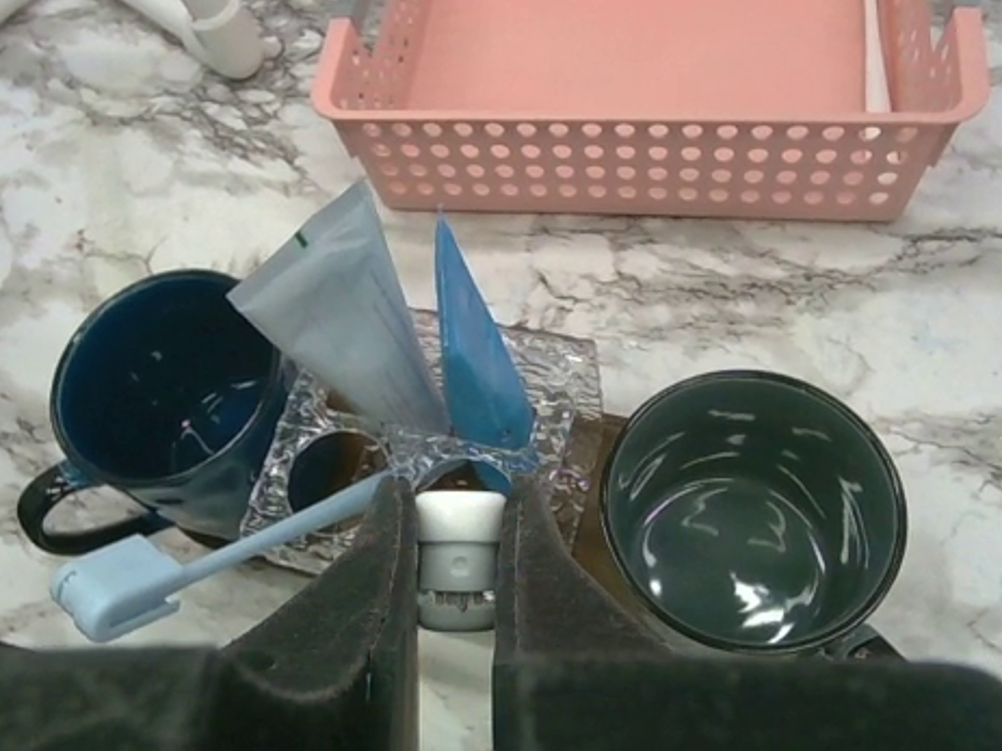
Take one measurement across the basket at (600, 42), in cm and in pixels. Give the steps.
Real size ≈ 29.5 cm
Edges: (325, 44), (983, 44)
Size in pixels = 983 − 325 = 658 px
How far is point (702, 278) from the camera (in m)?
0.421
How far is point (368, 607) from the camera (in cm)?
9.0
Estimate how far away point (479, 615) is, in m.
0.127
